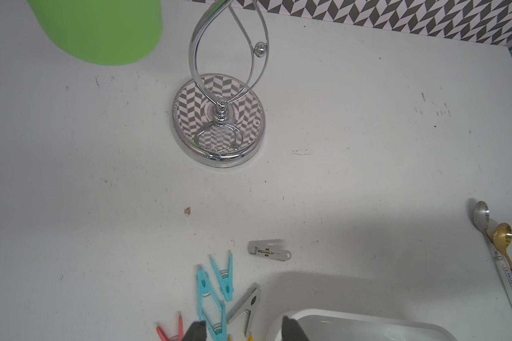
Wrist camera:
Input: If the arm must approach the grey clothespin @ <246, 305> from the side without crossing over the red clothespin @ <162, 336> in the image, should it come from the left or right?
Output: right
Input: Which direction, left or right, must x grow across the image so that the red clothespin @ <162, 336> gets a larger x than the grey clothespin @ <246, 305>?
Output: left
